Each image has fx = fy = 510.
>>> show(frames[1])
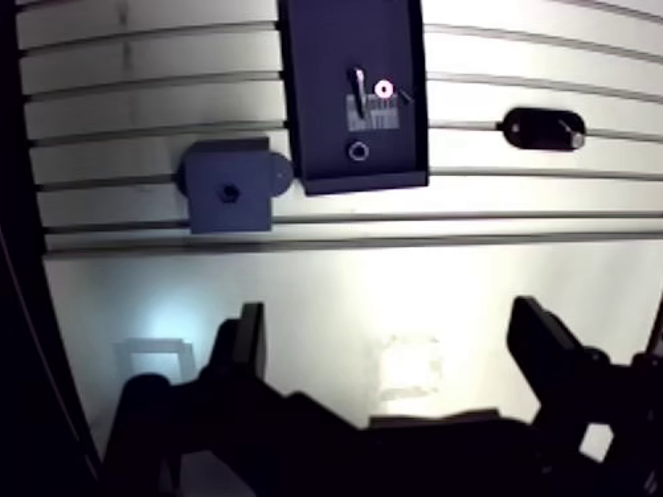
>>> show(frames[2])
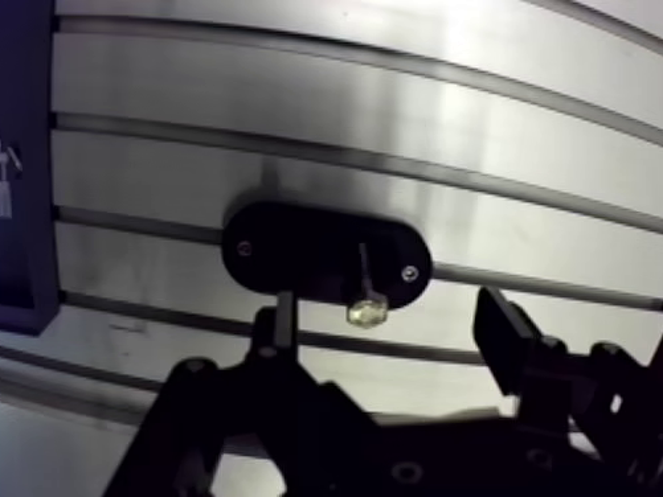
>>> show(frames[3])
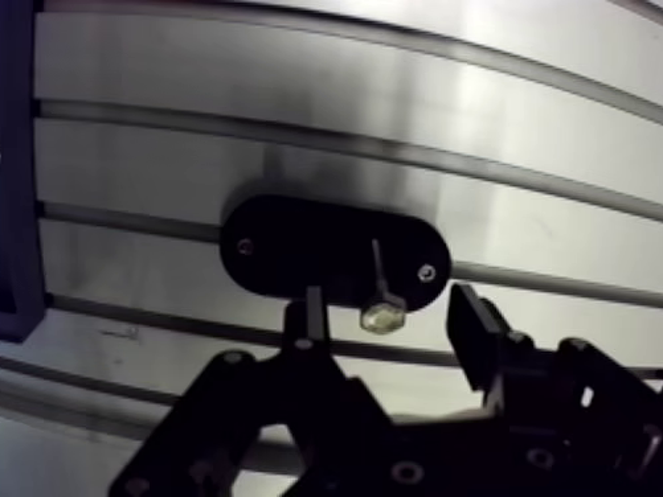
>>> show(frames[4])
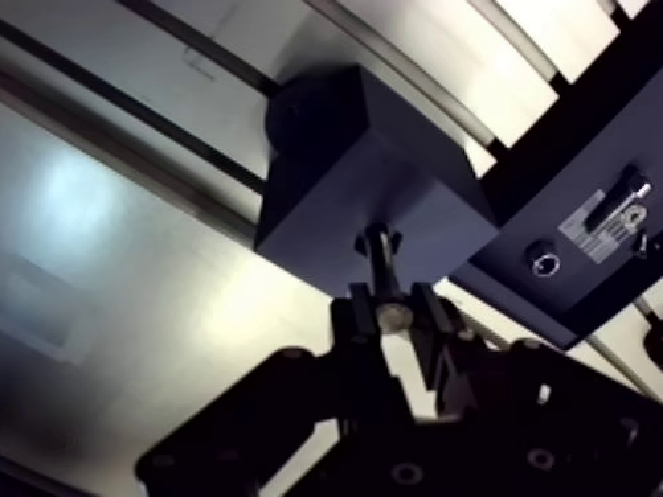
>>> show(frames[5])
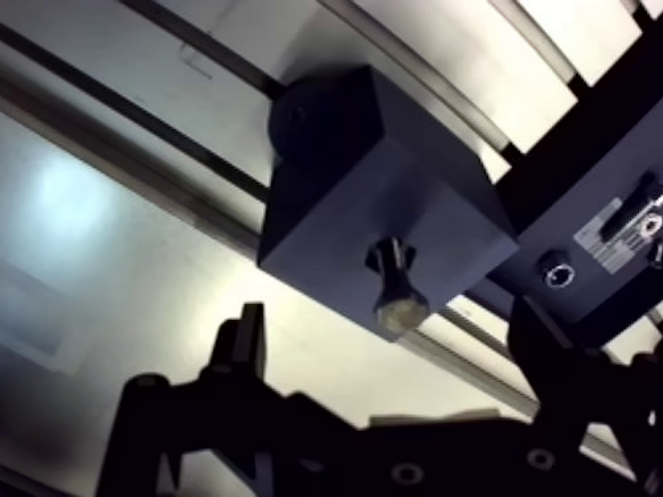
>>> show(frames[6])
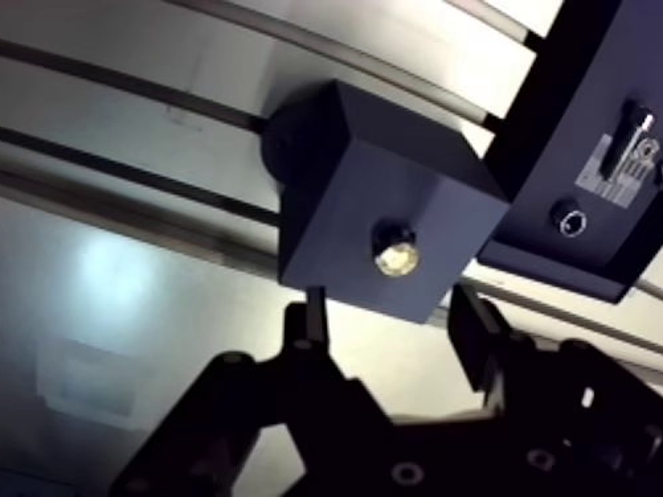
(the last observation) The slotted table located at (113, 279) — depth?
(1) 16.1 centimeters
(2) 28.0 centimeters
(2) 28.0 centimeters
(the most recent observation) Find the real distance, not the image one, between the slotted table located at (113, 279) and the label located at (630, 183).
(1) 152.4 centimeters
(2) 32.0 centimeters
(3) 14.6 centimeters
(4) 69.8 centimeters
(2) 32.0 centimeters
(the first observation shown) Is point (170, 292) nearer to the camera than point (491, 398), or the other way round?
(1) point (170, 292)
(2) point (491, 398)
(1) point (170, 292)
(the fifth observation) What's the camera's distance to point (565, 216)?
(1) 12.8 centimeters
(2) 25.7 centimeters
(2) 25.7 centimeters
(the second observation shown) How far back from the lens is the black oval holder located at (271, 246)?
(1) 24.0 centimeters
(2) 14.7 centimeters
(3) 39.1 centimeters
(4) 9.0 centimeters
(1) 24.0 centimeters
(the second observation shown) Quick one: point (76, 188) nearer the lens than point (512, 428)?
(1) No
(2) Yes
(1) No
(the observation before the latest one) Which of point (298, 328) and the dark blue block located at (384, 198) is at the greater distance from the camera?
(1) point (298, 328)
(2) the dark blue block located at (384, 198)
(1) point (298, 328)
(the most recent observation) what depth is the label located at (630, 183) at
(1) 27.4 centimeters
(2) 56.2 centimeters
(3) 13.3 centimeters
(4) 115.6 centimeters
(1) 27.4 centimeters
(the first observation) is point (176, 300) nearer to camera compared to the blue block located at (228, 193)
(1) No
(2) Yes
(1) No
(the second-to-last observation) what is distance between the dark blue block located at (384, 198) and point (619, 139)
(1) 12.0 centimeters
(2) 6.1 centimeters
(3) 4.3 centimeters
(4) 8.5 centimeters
(1) 12.0 centimeters
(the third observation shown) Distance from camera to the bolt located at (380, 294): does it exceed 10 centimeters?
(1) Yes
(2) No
(1) Yes
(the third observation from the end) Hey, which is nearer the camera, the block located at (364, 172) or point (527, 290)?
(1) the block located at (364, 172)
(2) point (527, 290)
(1) the block located at (364, 172)
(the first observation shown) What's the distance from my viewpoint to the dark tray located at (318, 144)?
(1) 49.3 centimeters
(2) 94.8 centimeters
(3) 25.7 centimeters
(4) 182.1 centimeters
(1) 49.3 centimeters
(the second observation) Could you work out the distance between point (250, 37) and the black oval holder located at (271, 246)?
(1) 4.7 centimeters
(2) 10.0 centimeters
(2) 10.0 centimeters
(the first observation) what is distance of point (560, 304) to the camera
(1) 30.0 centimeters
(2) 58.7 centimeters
(2) 58.7 centimeters
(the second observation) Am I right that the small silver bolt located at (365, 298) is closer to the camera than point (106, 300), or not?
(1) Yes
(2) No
(1) Yes
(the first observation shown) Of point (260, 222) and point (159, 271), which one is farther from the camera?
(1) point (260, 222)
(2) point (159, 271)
(2) point (159, 271)
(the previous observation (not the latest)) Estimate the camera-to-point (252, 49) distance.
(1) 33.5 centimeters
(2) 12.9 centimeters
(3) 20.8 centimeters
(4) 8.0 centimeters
(3) 20.8 centimeters
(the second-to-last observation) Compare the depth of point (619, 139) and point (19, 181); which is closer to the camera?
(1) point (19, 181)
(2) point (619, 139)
(2) point (619, 139)
